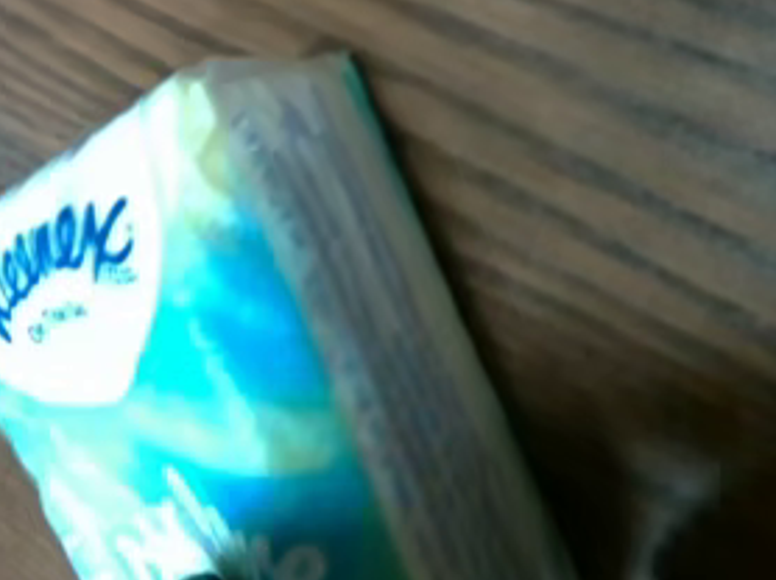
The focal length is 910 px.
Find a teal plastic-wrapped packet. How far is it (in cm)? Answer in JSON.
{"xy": [194, 319], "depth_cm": 7.6}
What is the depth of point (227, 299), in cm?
7.5
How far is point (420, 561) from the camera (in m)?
0.08
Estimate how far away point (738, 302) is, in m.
0.08
